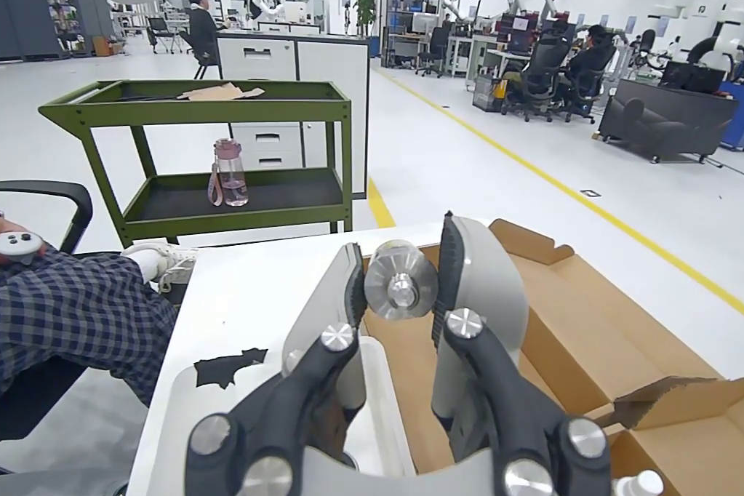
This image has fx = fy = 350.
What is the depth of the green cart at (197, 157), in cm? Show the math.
Physical size ≈ 46.1 cm
Endpoints: (192, 81), (202, 232)
Size in pixels = √((202 − 192)² + (232 − 81)²) = 151 px
Depth = focal length × physical size / size in pixels = 350 × 46.1 / 151 = 106.9 cm
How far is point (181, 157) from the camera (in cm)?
246.2
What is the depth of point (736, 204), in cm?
261.2
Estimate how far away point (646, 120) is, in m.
3.262
